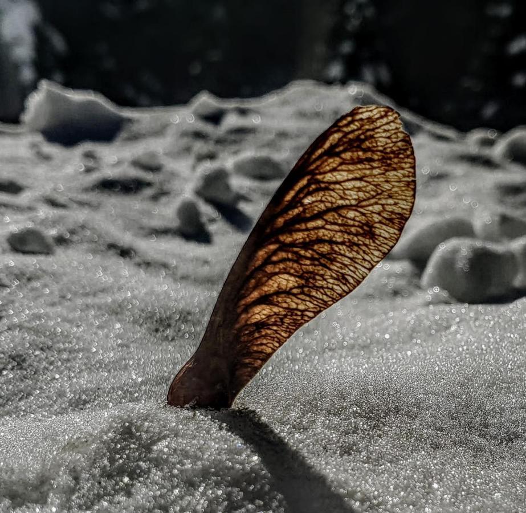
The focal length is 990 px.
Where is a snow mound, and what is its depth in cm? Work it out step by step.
Position in the image: (70, 115)
Endpoints: (25, 106), (122, 124)
Size in the image = sqrt((122 - 25)^2 + (124 - 106)^2) = 99 px
True size ≈ 3.2 cm
Depth = focal length * true size / size in the image = 990 * 3.2 / 99 = 32.0 cm
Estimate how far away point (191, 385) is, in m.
0.18
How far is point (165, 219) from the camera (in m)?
0.26
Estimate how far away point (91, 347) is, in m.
0.19
